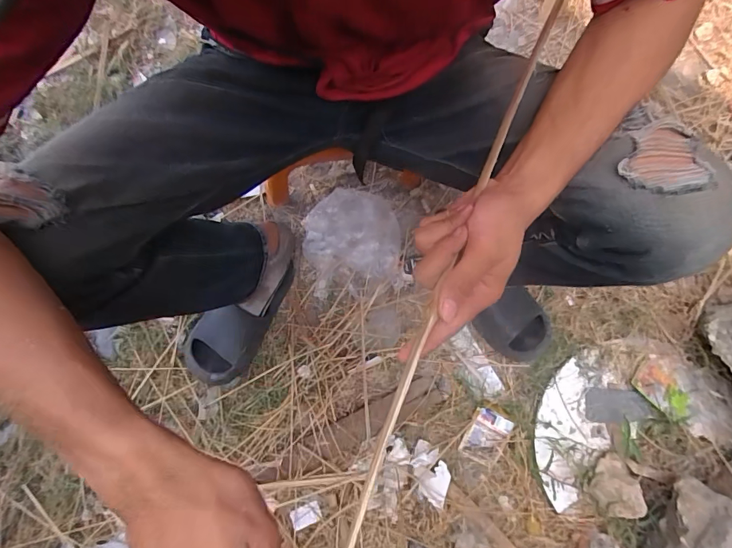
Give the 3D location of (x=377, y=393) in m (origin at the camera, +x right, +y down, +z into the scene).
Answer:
(0.023, 0.231, 0.793)

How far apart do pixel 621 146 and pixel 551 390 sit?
1.754 ft

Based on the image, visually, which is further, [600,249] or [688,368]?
[688,368]

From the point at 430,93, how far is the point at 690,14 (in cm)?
25.1

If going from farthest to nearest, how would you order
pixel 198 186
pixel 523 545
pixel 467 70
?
pixel 523 545 → pixel 467 70 → pixel 198 186

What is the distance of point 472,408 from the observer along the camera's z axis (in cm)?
75.9

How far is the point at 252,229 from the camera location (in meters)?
0.68

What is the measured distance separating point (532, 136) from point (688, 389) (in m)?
0.69

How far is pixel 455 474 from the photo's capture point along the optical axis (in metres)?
0.74

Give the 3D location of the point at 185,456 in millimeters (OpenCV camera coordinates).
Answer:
(-114, 116, 262)

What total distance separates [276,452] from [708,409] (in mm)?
778

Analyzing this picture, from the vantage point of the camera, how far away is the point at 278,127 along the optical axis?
1.620 ft

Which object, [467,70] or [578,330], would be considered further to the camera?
[578,330]

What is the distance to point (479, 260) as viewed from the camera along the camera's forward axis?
0.31m

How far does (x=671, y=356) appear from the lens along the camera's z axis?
777mm

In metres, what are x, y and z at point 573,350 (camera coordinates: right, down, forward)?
(0.391, 0.144, 0.778)

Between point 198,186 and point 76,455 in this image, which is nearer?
point 76,455

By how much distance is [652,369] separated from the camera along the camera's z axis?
30.03 inches

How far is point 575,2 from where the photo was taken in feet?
2.87

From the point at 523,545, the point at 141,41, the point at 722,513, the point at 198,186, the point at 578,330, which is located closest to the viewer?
the point at 198,186

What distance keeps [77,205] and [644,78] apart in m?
0.49

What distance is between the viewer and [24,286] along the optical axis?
0.904 feet

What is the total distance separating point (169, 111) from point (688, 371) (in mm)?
936
